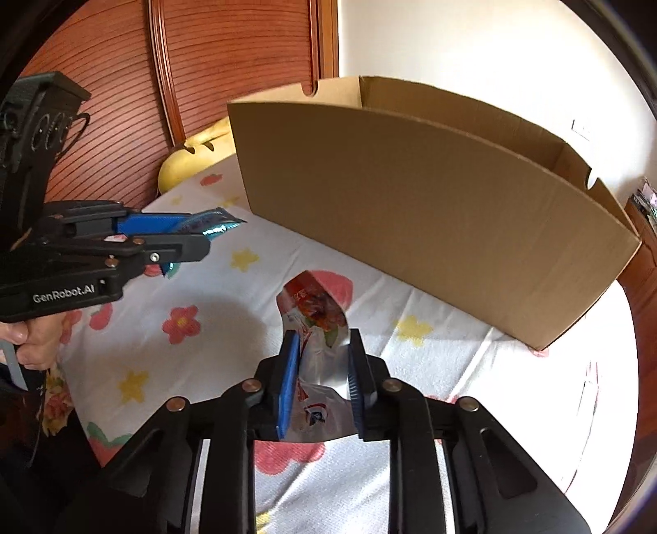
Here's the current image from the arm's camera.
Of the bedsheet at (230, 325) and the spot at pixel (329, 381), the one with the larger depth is the bedsheet at (230, 325).
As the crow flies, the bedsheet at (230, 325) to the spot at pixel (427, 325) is 13 cm.
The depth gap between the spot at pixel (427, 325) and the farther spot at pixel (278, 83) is 58 cm.
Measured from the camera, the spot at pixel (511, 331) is 14 cm away.
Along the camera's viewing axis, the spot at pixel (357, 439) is 11 cm out.
